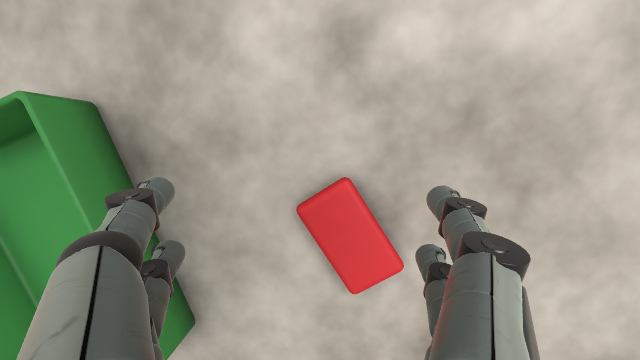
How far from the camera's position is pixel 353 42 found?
275 mm

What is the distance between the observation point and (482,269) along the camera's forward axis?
6.2cm

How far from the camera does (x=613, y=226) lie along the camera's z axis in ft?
0.924

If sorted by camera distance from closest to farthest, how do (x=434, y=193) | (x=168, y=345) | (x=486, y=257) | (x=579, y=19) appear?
(x=486, y=257) < (x=434, y=193) < (x=579, y=19) < (x=168, y=345)

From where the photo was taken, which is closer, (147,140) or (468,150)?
(468,150)

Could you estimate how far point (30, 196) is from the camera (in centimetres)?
33.7

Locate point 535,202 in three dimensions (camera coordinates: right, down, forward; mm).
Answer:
(256, 27, 285)

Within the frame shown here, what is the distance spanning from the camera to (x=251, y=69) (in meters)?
0.290

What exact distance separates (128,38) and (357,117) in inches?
11.80

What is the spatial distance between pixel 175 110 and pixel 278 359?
377mm

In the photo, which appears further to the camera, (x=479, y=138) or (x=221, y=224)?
(x=221, y=224)

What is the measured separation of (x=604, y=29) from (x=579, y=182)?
162 mm

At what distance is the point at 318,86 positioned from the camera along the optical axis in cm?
28.6

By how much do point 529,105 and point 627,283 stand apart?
9.87 inches

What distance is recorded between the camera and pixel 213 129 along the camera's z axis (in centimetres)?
30.6

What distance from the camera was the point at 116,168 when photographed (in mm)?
310

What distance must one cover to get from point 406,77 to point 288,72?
13.8cm

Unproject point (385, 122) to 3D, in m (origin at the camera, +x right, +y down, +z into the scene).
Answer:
(0.078, -0.068, 0.286)

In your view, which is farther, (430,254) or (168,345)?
(168,345)

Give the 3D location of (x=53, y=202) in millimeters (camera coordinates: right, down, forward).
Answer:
(-372, 31, 336)

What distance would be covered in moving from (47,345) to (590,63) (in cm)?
42.7

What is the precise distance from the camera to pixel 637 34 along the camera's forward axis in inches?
9.81

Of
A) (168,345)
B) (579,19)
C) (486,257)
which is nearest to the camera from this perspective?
(486,257)
